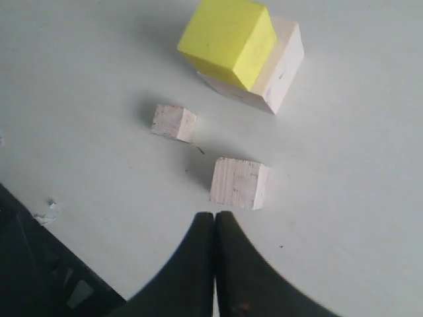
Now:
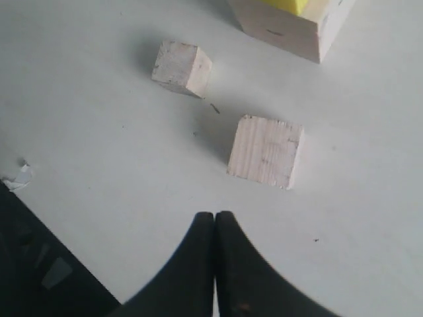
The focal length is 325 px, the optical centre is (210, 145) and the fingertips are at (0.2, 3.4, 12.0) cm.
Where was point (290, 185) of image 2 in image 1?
[255, 207]
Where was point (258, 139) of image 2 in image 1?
[230, 174]
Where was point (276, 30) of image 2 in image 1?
[239, 95]
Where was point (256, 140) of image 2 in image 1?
[229, 175]
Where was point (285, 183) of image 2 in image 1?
[251, 206]
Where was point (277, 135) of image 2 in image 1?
[243, 170]
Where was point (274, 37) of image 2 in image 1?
[239, 98]
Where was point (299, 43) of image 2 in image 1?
[256, 104]
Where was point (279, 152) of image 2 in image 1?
[245, 183]
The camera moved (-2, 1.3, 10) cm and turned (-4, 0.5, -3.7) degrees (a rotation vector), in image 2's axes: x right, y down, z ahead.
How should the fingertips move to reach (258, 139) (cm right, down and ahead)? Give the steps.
In image 1: (230, 174)
Lens distortion: small
Without the rotation = (230, 174) rotated by (4, -0.5, 3.7) degrees = (226, 152)
Parallax in x = 226 - 258 = -32 px
Pixels from centre = 226 - 210 = 16 px
Depth = (focal length · move right - pixels from centre · move ahead) / parallax = (325 · (-2) - 16 · 10) / (-32) = (-650 - 160) / (-32) = -810 / (-32) = 25.3 cm
Right of the camera = (x - centre x) · depth / focal length = (258 - 210) · 25.3 / 325 = 3.7 cm
Down from the camera = (y - centre y) · depth / focal length = (139 - 145) · 25.3 / 325 = -0.5 cm
From the fingertips = (right, down, depth) - fingertips = (3.7, -0.5, 25.3) - (0.2, 3.4, 12.0) = (3.5, -3.9, 13.3) cm
Would the fingertips close on that exact spot? no
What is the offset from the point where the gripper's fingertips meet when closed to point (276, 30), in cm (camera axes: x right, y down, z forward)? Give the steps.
In image 1: (239, 95)
Lens distortion: small
Without the rotation = (239, 95) rotated by (4, -0.5, 3.7) degrees = (240, 73)
Parallax in y = 73 - 30 = 43 px
Pixels from centre = 73 - 145 = -72 px
Depth = (focal length · move down - pixels from centre · move ahead) / parallax = (325 · 1.3 - (-72) · 10) / 43 = (422.5 - (-720)) / 43 = 1142.5 / 43 = 26.6 cm
Right of the camera = (x - centre x) · depth / focal length = (276 - 210) · 26.6 / 325 = 5.4 cm
Down from the camera = (y - centre y) · depth / focal length = (30 - 145) · 26.6 / 325 = -9.4 cm
From the fingertips = (right, down, depth) - fingertips = (5.4, -9.4, 26.6) - (0.2, 3.4, 12.0) = (5.2, -12.8, 14.6) cm
Would the fingertips close on that exact spot? no
